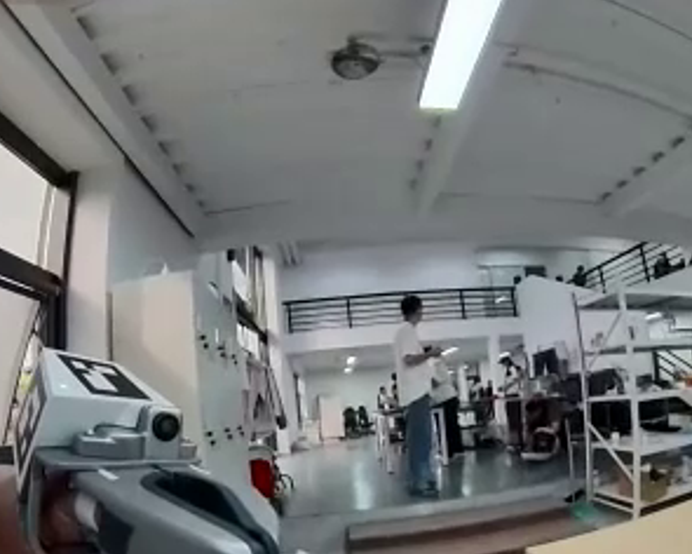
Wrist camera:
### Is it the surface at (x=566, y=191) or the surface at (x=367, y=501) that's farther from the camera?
the surface at (x=566, y=191)

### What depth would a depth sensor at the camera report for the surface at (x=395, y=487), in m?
3.18 m

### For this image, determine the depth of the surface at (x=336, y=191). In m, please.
3.15 m

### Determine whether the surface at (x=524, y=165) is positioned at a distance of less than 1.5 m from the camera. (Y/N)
N

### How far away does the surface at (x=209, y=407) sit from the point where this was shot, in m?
1.58 m

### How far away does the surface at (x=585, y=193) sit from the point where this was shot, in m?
3.29 m

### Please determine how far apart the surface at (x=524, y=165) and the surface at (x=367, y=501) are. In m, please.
3.30 m

